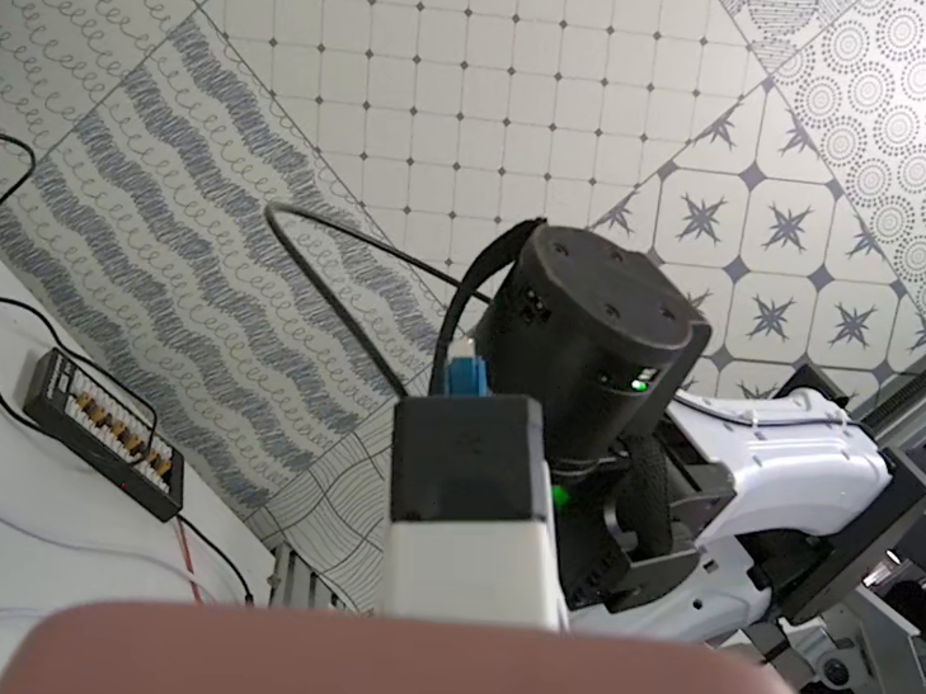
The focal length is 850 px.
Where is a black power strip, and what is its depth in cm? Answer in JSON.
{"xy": [71, 402], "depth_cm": 61.1}
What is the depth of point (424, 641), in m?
0.067
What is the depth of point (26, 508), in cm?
52.6
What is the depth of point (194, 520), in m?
0.682
